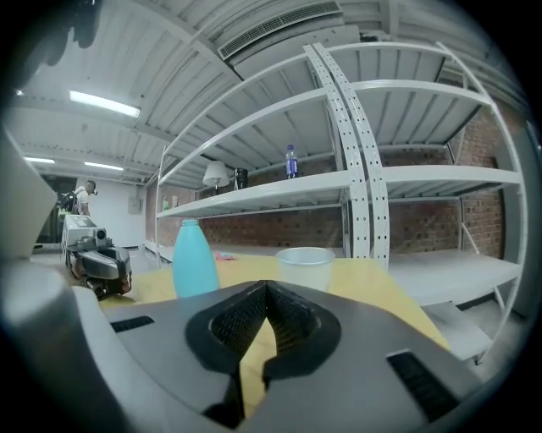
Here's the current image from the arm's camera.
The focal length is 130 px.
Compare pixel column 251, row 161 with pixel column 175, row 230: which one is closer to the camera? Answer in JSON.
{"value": "pixel column 251, row 161"}
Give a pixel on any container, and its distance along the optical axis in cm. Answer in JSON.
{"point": [193, 259], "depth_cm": 18.2}
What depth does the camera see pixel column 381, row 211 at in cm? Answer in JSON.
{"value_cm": 31.3}
